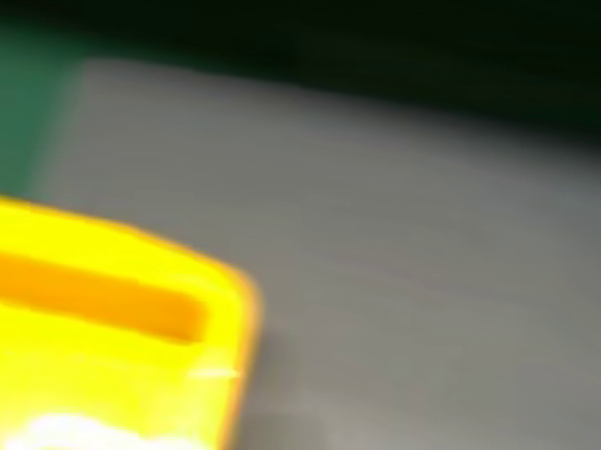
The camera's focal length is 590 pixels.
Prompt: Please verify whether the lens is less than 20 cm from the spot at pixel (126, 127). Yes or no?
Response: no

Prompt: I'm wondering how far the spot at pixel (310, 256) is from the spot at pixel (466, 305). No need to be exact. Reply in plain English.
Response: Straight-line distance, the spot at pixel (466, 305) to the spot at pixel (310, 256): 6 cm.

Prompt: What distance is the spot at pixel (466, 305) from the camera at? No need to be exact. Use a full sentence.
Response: By my estimate, the spot at pixel (466, 305) is 21 cm from the camera.

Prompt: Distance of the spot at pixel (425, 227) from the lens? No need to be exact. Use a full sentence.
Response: The scene depth at the spot at pixel (425, 227) is 23 cm.

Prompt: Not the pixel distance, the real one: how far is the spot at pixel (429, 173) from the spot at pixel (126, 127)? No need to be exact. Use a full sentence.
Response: From the spot at pixel (429, 173) to the spot at pixel (126, 127) it is 12 cm.

